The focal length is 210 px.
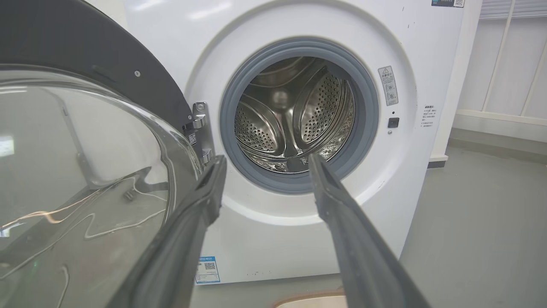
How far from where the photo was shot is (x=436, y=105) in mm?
431

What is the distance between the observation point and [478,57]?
129.7cm

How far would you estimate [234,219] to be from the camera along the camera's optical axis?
0.52 m

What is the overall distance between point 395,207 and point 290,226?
0.27m

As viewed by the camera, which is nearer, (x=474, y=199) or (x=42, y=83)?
(x=42, y=83)

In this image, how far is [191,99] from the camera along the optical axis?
41.9 centimetres

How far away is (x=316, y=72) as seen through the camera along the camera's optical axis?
73.5 centimetres

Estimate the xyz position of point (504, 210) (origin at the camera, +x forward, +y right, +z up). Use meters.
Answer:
(0.850, 1.009, -0.271)

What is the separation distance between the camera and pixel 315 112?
795 millimetres

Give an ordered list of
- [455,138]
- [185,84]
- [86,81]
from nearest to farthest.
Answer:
[86,81], [185,84], [455,138]

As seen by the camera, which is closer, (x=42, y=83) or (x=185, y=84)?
(x=42, y=83)

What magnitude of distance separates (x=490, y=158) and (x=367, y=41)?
149.7 centimetres

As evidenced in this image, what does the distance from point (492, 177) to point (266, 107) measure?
1.27 metres

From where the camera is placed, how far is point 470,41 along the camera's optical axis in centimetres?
96.1

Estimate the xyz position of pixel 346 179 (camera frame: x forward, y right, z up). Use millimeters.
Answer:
(509, 181, -76)

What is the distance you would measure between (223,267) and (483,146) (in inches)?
70.96

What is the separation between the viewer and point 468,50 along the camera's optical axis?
976mm

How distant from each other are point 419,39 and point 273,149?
60.6 cm

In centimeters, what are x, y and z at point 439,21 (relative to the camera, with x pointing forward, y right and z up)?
(37.0, 30.9, 23.4)

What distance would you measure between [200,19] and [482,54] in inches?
70.55

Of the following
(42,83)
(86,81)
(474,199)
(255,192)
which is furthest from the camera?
(474,199)

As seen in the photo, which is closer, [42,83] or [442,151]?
[42,83]

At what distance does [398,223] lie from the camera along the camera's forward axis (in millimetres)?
559
